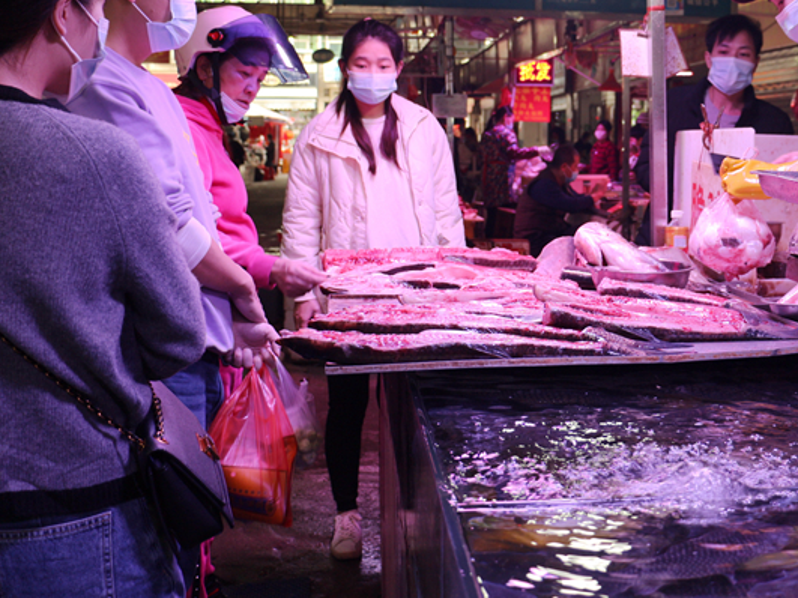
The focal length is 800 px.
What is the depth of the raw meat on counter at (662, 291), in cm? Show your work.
Edges: (598, 286), (727, 299)
True size ≈ 34.1 cm
Size in the image = √((727 - 598)² + (299 - 286)²) = 130 px
Depth = focal length × true size / size in the image = 800 × 34.1 / 130 = 209.8 cm
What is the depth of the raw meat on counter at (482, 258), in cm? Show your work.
Edges: (439, 251), (536, 263)
True size ≈ 33.6 cm
Size in the image = √((536 - 439)² + (263 - 251)²) = 98 px
Depth = focal length × true size / size in the image = 800 × 33.6 / 98 = 274.3 cm
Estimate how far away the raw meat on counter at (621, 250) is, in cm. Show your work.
Edges: (583, 224), (654, 271)
True size ≈ 26.4 cm
Size in the image = √((654 - 583)² + (271 - 224)²) = 85 px
Depth = focal length × true size / size in the image = 800 × 26.4 / 85 = 248.5 cm
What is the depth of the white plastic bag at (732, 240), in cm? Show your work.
Edges: (699, 215), (771, 260)
True size ≈ 25.9 cm
Size in the image = √((771 - 699)² + (260 - 215)²) = 85 px
Depth = focal length × true size / size in the image = 800 × 25.9 / 85 = 243.8 cm
